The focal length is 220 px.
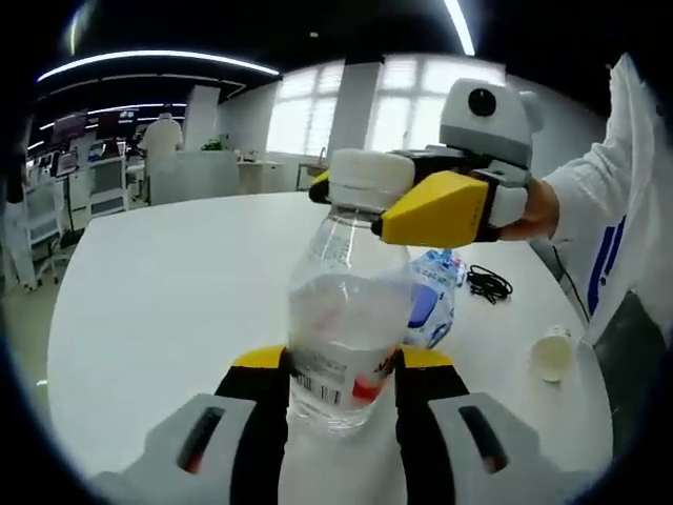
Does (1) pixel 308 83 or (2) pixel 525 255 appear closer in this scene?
(2) pixel 525 255

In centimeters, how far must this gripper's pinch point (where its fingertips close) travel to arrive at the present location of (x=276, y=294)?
17.7

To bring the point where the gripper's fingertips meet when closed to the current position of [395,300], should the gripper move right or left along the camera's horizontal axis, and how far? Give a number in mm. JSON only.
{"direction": "right", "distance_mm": 22}

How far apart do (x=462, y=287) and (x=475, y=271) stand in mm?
136

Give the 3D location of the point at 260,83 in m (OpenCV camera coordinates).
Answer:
(-1.930, -3.913, 3.845)

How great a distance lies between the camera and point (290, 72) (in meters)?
3.323

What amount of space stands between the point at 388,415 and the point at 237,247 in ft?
1.175

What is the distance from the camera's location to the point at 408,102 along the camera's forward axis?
2.311 m

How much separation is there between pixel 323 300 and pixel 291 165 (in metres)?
3.725

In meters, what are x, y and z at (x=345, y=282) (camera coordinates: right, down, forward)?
(0.001, 0.011, 0.073)

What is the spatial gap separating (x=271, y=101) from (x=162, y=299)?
4952 mm

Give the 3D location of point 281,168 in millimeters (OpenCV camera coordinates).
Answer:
(-959, -1279, 3220)

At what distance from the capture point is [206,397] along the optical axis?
5.6cm

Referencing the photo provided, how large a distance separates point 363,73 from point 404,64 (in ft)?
2.102

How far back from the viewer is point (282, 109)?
3624 mm

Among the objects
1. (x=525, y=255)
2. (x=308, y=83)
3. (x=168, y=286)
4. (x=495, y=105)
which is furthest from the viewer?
(x=308, y=83)

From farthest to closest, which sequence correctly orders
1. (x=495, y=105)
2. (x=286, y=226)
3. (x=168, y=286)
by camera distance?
(x=286, y=226) > (x=168, y=286) > (x=495, y=105)

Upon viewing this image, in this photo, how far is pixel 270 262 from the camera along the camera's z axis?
35.4 centimetres

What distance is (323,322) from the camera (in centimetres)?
7.8

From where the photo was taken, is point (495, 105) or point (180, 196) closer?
point (495, 105)

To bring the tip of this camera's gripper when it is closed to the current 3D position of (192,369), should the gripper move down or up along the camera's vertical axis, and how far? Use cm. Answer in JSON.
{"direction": "down", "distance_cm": 5.5}

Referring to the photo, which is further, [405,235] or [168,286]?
[168,286]

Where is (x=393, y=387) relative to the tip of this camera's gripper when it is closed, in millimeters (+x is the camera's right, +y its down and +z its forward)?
(50, 76, 48)

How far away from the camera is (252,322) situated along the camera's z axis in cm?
22.1

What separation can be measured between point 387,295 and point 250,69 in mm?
5489

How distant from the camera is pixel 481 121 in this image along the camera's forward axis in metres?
0.116

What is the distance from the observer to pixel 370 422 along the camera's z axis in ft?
0.450
